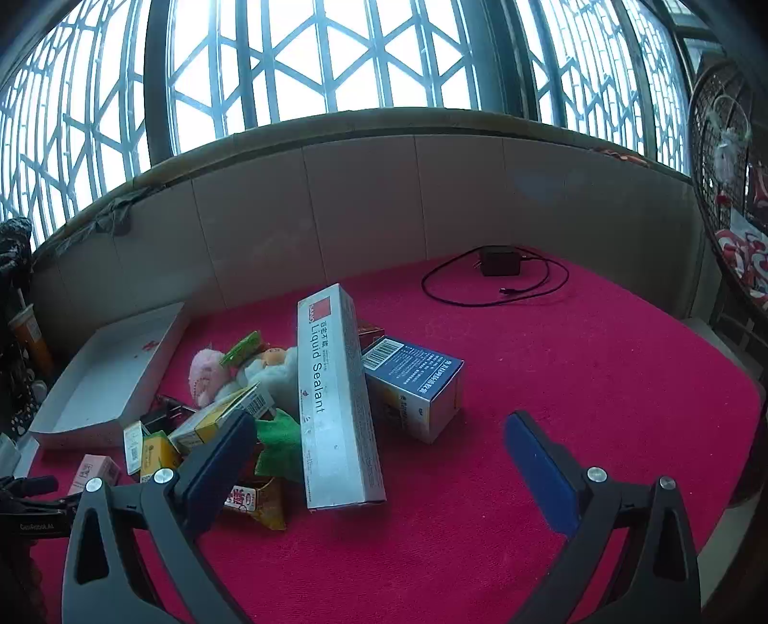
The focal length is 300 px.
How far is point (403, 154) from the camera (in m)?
0.459
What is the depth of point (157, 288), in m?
0.440
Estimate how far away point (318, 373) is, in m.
0.204
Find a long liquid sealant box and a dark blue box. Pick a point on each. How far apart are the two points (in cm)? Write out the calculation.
Long liquid sealant box: at (334, 399), depth ≈ 18.7 cm
Dark blue box: at (423, 389), depth ≈ 20.1 cm
Difference in the image plane ≈ 5.9 cm
Depth difference = 20.1 - 18.7 = 1.4 cm
Straight-line distance = √(difference in the image plane² + depth difference²) = √(5.9² + 1.4²) = 6.1 cm
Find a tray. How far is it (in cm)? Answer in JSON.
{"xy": [159, 355], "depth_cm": 32.6}
